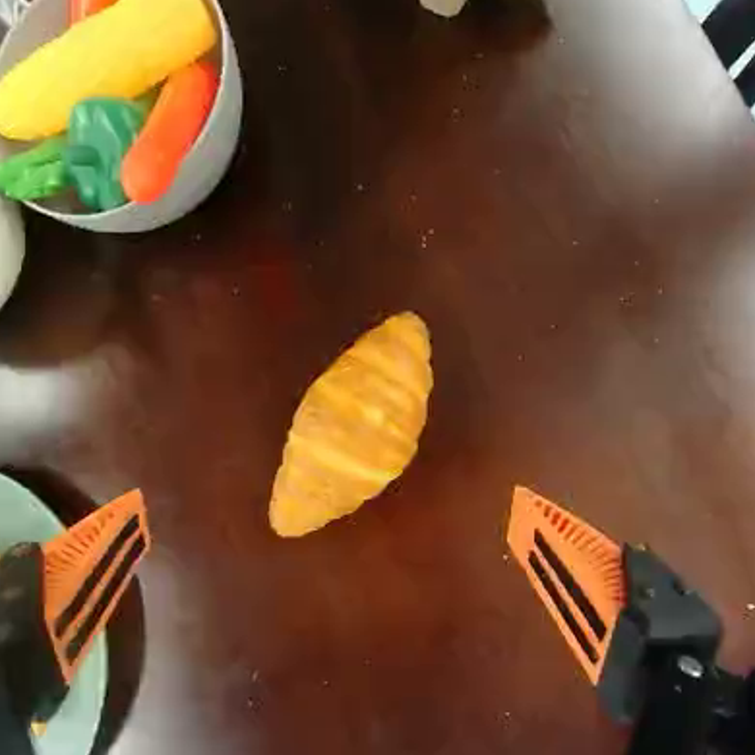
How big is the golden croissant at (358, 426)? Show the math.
Physical size ≈ 12.5 cm
Edges: (270, 514), (429, 356)
Size in pixels = √((429 - 270)² + (514 - 356)²) = 224 px
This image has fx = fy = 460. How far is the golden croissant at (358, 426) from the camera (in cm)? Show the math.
Distance = focal length · physical size / size in pixels = 460 · 12.5 / 224 = 25.7 cm
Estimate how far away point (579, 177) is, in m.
0.264
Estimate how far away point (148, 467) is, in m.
0.319
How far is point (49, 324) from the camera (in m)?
0.346
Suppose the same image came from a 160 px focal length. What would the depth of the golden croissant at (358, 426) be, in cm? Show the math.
Distance = focal length · physical size / size in pixels = 160 · 12.5 / 224 = 8.9 cm
